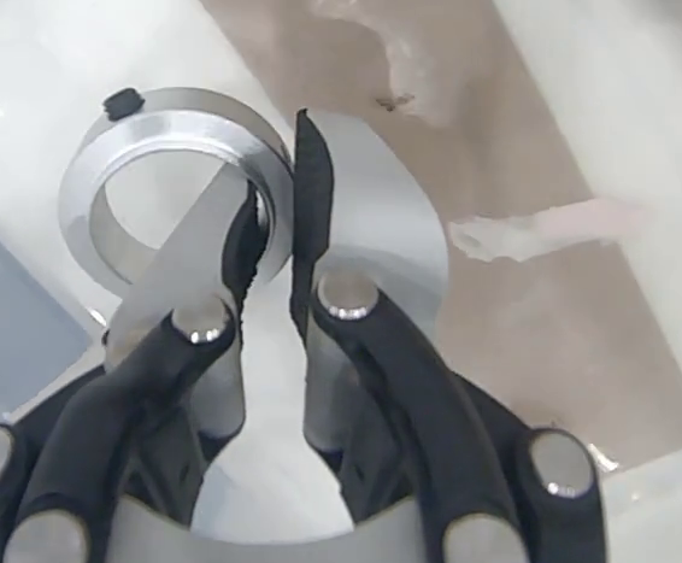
Checking: how far is the surface at (247, 270) from my camera right now? No need to be exact.
It's 117 mm away.
At what distance from the camera does the surface at (674, 156) appear? No need to be exact.
Maybe 155 mm.
Next: the surface at (446, 394) or the surface at (498, 169), which is closer to the camera?
The nearer one is the surface at (446, 394).
Find the distance between the surface at (663, 139) and the camera. No need to be exact.
152 mm from the camera.
